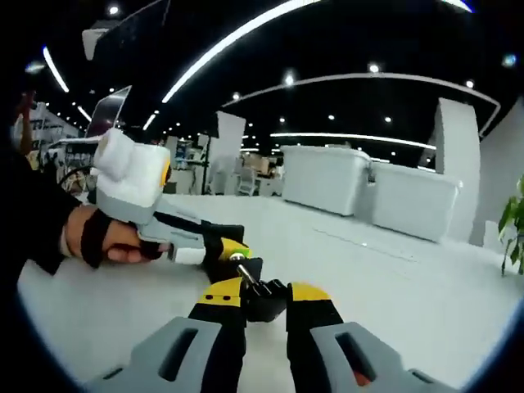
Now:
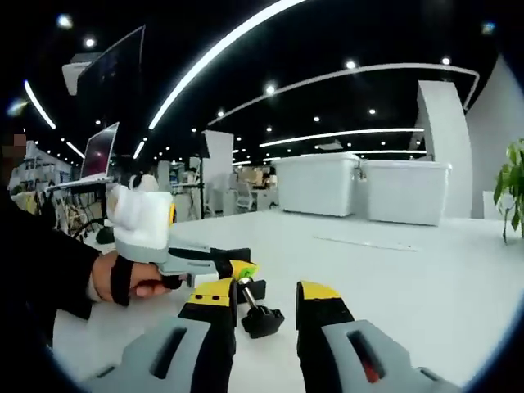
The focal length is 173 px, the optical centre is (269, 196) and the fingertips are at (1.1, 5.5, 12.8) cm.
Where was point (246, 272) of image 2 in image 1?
[238, 251]
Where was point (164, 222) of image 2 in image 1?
[154, 178]
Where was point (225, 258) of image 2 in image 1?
[216, 234]
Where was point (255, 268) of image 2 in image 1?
[247, 251]
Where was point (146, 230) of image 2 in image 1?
[132, 184]
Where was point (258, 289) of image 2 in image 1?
[253, 268]
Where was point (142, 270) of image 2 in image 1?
[119, 231]
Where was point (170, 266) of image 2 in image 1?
[152, 231]
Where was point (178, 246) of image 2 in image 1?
[166, 211]
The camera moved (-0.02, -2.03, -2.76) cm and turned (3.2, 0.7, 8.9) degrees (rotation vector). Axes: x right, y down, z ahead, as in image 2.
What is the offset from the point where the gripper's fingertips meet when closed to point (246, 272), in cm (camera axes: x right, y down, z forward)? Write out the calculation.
Same point in image 1: (238, 251)
Lens distortion: small
With the camera's turn undone = (238, 251) rotated by (-3.2, -0.7, -8.9) degrees = (245, 266)
Shift in y = 266 - 272 = -6 px, too small to triangulate
Estimated depth ~ 20.7 cm
Right of the camera ~ -3.0 cm
Down from the camera ~ 9.8 cm
From the fingertips = (right, down, depth) - fingertips = (-3.0, 9.8, 20.7) - (1.1, 5.5, 12.8) = (-4.1, 4.3, 7.9) cm
Between the fingers? no
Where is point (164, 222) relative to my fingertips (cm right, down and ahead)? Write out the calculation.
Same point in image 1: (154, 178)
Lens distortion: too large to triangulate
Estimated depth ~ 14.9 cm
Right of the camera ~ -10.5 cm
Down from the camera ~ 2.6 cm
From the fingertips = (right, down, depth) - fingertips = (-10.5, 2.6, 14.9) - (1.1, 5.5, 12.8) = (-11.6, -2.9, 2.1) cm
Between the fingers? no
